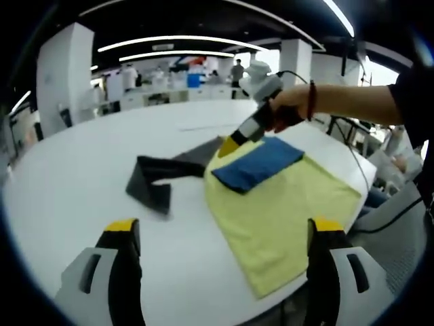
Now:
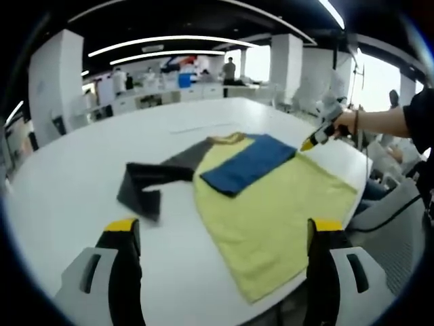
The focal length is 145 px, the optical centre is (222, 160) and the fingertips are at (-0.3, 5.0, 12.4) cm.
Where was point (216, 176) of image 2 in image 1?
[227, 173]
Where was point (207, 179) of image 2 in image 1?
[218, 176]
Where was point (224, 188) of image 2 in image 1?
[235, 185]
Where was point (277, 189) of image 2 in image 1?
[285, 189]
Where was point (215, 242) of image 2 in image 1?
[225, 237]
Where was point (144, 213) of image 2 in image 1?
[154, 206]
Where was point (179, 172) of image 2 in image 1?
[190, 168]
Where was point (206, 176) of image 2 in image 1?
[217, 172]
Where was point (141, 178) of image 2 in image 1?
[152, 171]
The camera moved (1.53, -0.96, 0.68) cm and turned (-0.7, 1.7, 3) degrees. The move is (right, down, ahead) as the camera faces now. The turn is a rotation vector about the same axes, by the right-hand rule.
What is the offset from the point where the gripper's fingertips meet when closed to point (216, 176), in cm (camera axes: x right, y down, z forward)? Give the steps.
Same point in image 1: (227, 173)
Lens distortion: small
Corrected for the turn = (227, 173) rotated by (0.7, -1.7, -3) degrees = (223, 171)
Shift in x = 223 − 216 = 7 px, too small to triangulate
Estimated depth ≈ 31.3 cm
Right of the camera = (x − centre x) × depth / focal length = (216 − 222) × 31.3 / 145 = -1.3 cm
Down from the camera = (y − centre y) × depth / focal length = (176 − 160) × 31.3 / 145 = 3.5 cm
From the fingertips = (right, down, depth) − fingertips = (-1.3, 3.5, 31.3) − (-0.3, 5.0, 12.4) = (-1.0, -1.5, 18.9) cm
Between the fingers? no
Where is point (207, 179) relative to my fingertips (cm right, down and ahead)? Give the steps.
Same point in image 1: (218, 176)
Lens distortion: small
Corrected for the turn = (218, 176) rotated by (0.7, -1.7, -3) degrees = (214, 175)
Shift in x = 214 − 207 = 7 px, too small to triangulate
Estimated depth ≈ 30.2 cm
Right of the camera = (x − centre x) × depth / focal length = (207 − 222) × 30.2 / 145 = -3.1 cm
Down from the camera = (y − centre y) × depth / focal length = (179 − 160) × 30.2 / 145 = 4.0 cm
From the fingertips = (right, down, depth) − fingertips = (-3.1, 4.0, 30.2) − (-0.3, 5.0, 12.4) = (-2.8, -1.0, 17.8) cm
Between the fingers? no
